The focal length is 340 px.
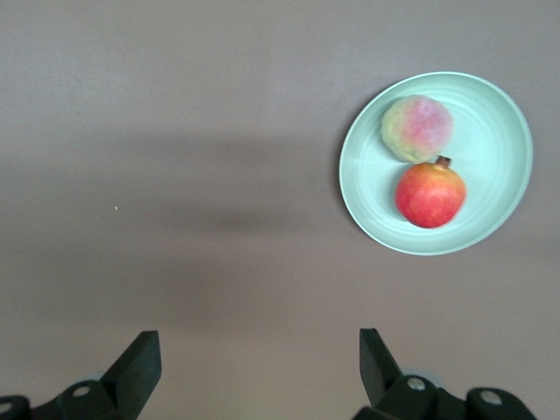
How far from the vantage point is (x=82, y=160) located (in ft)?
1.566

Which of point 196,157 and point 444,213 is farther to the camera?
point 196,157

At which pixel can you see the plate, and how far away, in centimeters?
(494, 132), 40.7 centimeters

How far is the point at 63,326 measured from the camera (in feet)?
1.839

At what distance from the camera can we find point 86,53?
0.437 metres

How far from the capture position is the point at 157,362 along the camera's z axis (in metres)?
0.145

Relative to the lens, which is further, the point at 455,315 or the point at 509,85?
the point at 455,315

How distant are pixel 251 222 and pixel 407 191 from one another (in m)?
0.210

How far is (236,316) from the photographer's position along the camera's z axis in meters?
0.521

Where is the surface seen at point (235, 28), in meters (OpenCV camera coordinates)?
(-0.057, -0.224, 0.411)

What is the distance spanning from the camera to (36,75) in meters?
0.451

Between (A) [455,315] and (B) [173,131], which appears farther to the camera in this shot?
(A) [455,315]

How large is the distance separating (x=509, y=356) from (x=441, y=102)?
1.255 feet

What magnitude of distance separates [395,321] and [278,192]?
10.10 inches

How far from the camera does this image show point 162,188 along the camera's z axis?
0.477 metres

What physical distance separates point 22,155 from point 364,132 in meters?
0.482

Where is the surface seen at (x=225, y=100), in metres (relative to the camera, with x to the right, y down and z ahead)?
(-0.073, -0.143, 0.436)

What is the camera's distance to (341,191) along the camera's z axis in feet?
1.410
